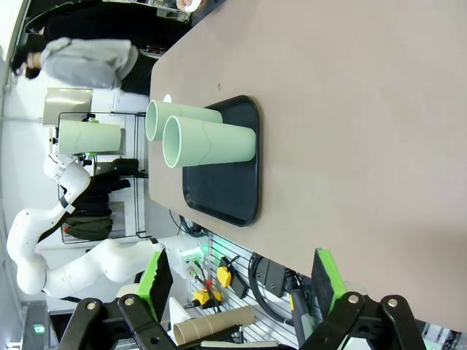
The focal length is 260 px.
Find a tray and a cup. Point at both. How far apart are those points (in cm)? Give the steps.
Tray: at (221, 191), depth ≈ 61.2 cm
Cup: at (193, 142), depth ≈ 40.7 cm
Difference in the image plane ≈ 8.9 cm
Depth difference = 61.2 - 40.7 = 20.5 cm
Straight-line distance = sqrt(difference in the image plane^2 + depth difference^2) = sqrt(8.9^2 + 20.5^2) = 22.3 cm
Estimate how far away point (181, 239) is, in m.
0.994
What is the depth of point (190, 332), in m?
0.648
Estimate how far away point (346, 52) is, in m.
0.318
